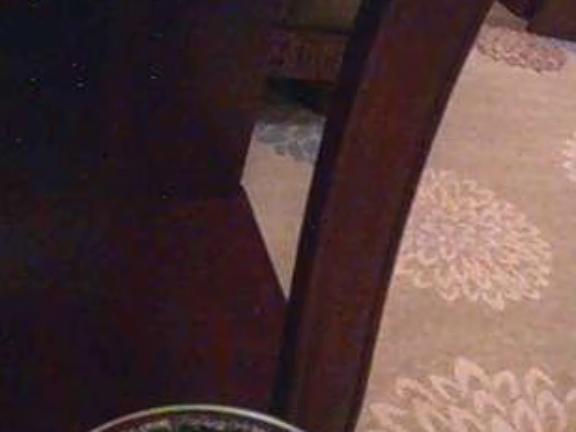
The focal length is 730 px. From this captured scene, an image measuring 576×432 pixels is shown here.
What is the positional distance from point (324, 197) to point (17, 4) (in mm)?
374

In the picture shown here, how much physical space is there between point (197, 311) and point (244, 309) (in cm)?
5.1

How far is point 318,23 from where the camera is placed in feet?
3.849

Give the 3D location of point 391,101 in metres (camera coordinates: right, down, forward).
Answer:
(0.065, -0.071, 0.474)

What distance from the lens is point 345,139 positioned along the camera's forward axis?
48.2 cm

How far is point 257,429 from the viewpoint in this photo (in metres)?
0.427

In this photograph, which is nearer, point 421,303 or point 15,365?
point 15,365

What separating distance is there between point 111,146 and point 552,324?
0.625 metres

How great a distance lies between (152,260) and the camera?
2.587ft

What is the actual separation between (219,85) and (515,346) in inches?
19.59

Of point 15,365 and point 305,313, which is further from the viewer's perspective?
point 15,365

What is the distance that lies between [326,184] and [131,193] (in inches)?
15.99

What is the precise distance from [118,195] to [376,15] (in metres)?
0.477

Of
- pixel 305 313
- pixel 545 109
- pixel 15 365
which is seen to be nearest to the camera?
pixel 305 313

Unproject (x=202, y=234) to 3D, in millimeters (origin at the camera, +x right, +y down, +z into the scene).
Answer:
(-98, 23, 843)

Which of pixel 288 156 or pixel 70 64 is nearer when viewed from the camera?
pixel 70 64

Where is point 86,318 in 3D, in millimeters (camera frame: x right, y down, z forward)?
(-197, 101, 703)

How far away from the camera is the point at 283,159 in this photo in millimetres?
1148

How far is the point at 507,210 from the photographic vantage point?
120.0 centimetres

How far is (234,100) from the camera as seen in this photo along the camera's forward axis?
2.746ft

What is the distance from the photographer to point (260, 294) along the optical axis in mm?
791

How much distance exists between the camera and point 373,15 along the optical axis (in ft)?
1.453

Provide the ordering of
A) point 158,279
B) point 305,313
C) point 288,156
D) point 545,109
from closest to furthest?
point 305,313 → point 158,279 → point 288,156 → point 545,109
